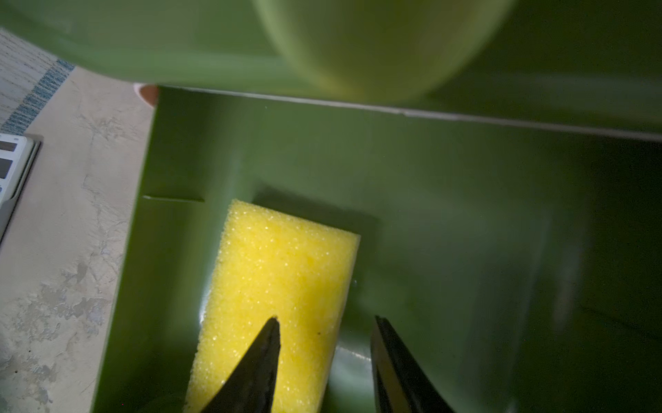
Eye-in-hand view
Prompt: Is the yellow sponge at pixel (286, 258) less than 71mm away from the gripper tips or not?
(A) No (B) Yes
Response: B

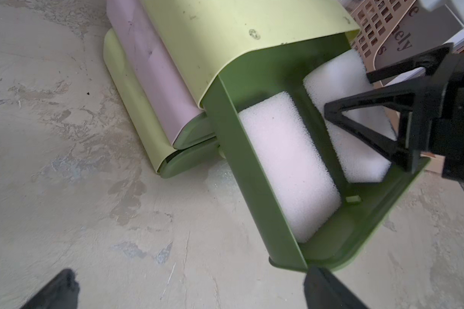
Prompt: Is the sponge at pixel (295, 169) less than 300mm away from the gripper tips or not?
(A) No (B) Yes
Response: B

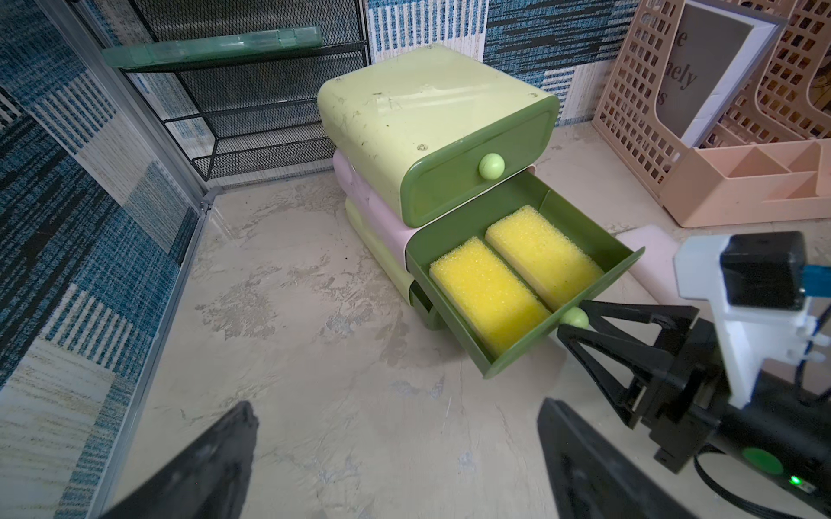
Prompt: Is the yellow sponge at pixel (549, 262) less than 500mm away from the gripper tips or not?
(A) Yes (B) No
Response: A

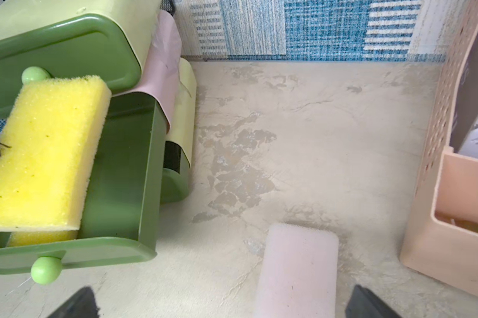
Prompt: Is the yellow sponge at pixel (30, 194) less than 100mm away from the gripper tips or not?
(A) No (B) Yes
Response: A

